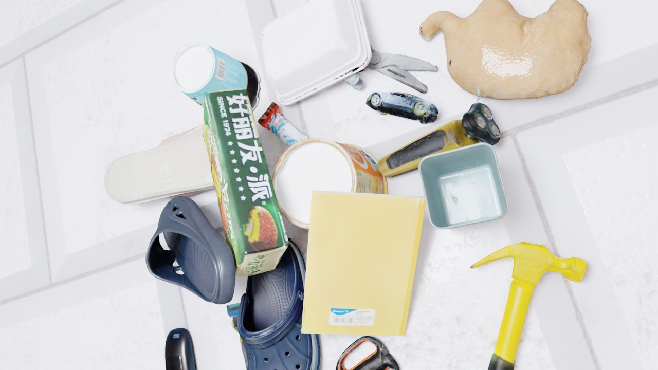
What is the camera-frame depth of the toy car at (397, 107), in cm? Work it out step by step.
Edge pixels: (368, 97), (437, 114)
Actual size across the view: about 10.2 cm
Apparent size = sqrt((437 - 368)^2 + (114 - 97)^2) = 71 px
Focal length: about 470 px
Distance = focal length * actual size / apparent size = 470 * 10.2 / 71 = 67.5 cm
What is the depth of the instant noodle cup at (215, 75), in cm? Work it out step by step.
Edge pixels: (173, 76), (259, 76)
Actual size across the view: about 13.7 cm
Apparent size = 259 - 173 = 86 px
Distance = focal length * actual size / apparent size = 470 * 13.7 / 86 = 74.9 cm
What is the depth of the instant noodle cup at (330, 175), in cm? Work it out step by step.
Edge pixels: (278, 206), (377, 160)
Actual size across the view: about 15.3 cm
Apparent size = sqrt((377 - 278)^2 + (206 - 160)^2) = 109 px
Distance = focal length * actual size / apparent size = 470 * 15.3 / 109 = 66.0 cm
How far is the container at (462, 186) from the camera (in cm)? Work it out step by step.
Edge pixels: (424, 195), (502, 178)
Actual size across the view: about 10.0 cm
Apparent size = sqrt((502 - 424)^2 + (195 - 178)^2) = 80 px
Distance = focal length * actual size / apparent size = 470 * 10.0 / 80 = 58.8 cm
